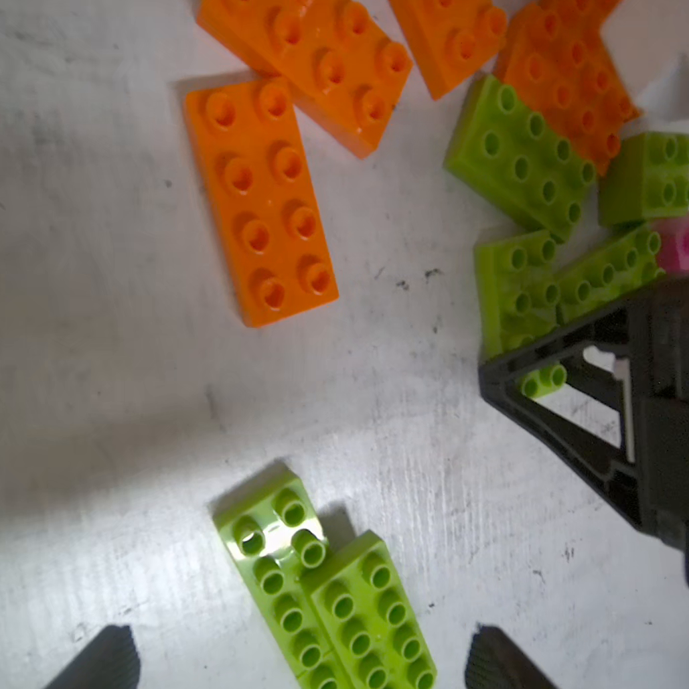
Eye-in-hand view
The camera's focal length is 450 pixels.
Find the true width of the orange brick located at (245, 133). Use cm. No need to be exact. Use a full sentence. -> The real-world width of the orange brick located at (245, 133) is close to 3 cm.
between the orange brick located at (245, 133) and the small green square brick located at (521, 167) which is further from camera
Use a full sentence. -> Out of the orange brick located at (245, 133) and the small green square brick located at (521, 167), the one further from the camera is the small green square brick.
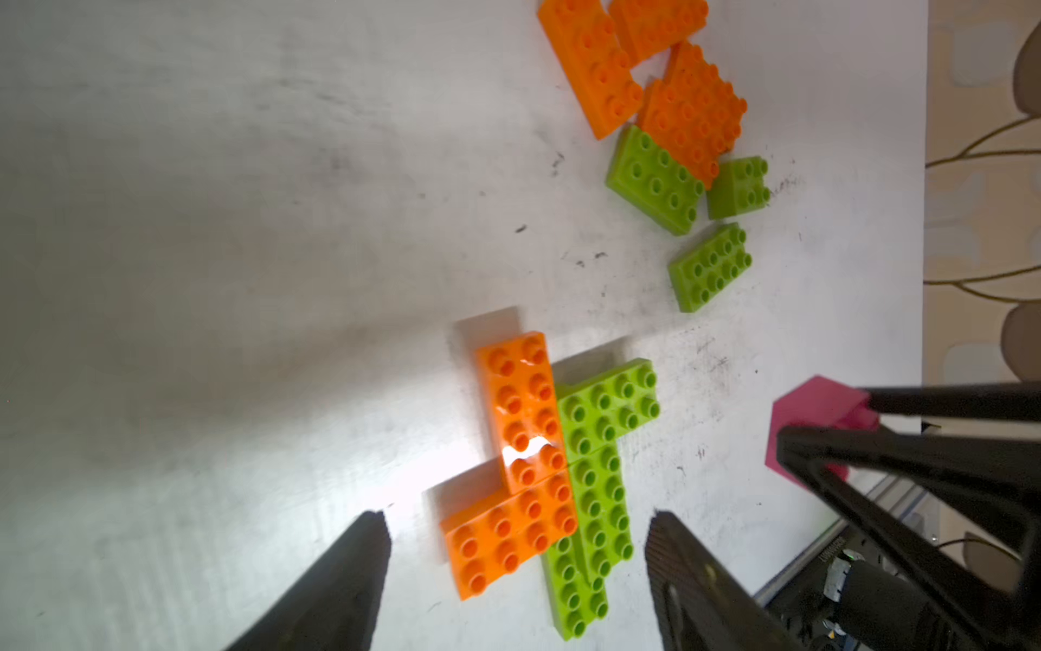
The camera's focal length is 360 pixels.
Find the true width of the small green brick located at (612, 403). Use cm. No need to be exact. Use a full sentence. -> The real-world width of the small green brick located at (612, 403) is close to 3 cm.
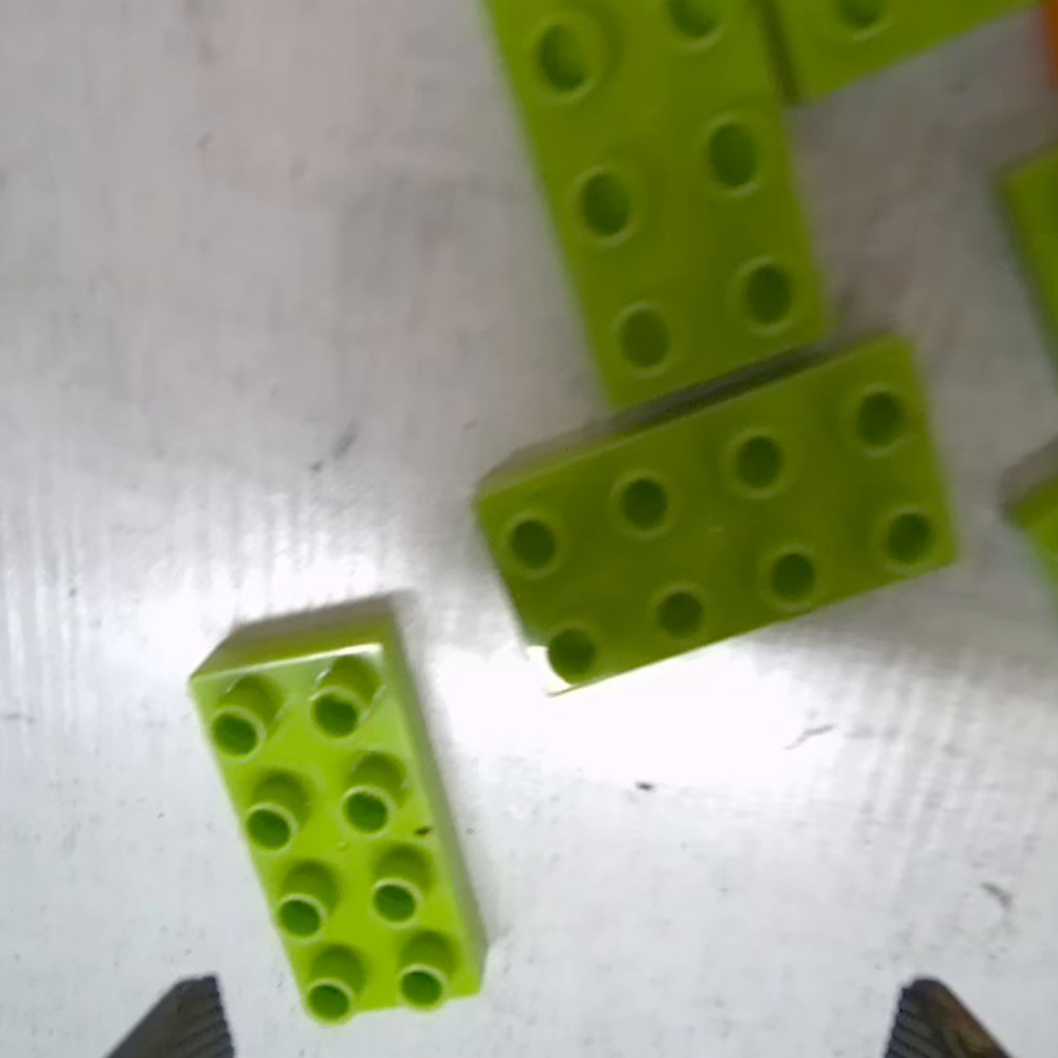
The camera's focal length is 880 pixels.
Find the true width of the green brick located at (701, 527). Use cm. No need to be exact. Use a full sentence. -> The real-world width of the green brick located at (701, 527) is close to 3 cm.
